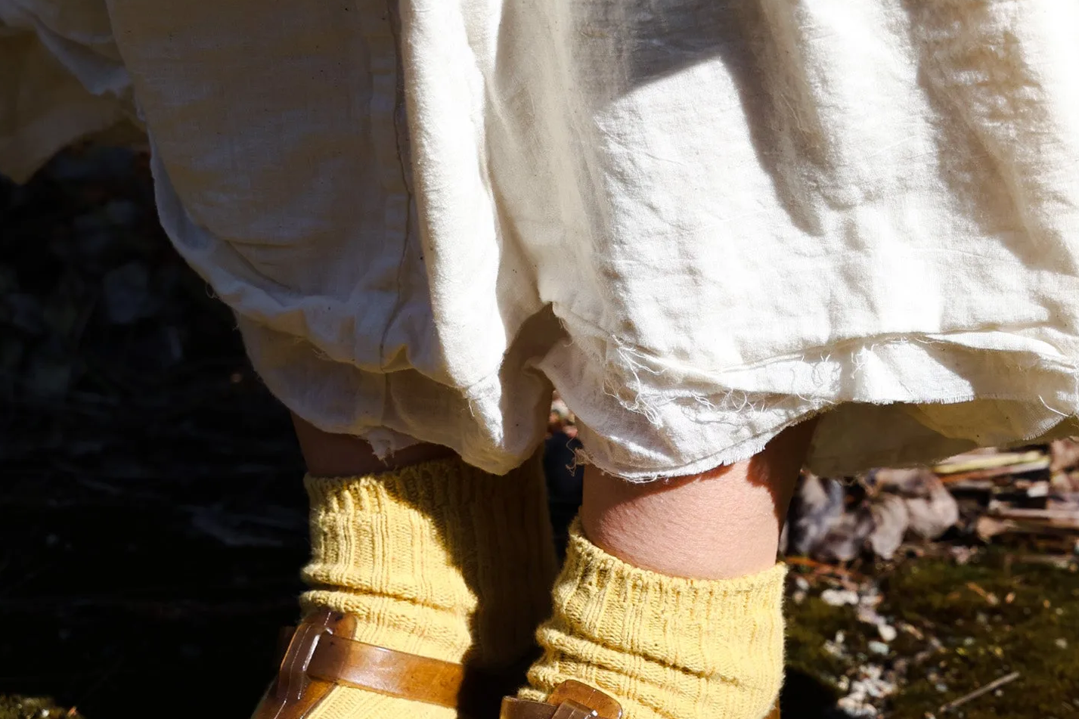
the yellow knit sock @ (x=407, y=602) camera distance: 1.154 meters
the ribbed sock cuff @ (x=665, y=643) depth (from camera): 1.059 meters
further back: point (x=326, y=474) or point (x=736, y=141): point (x=326, y=474)
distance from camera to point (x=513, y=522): 1.183 meters
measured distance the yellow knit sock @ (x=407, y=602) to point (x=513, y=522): 0.068 meters
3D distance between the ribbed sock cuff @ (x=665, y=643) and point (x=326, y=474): 0.200 meters
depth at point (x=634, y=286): 0.951 meters
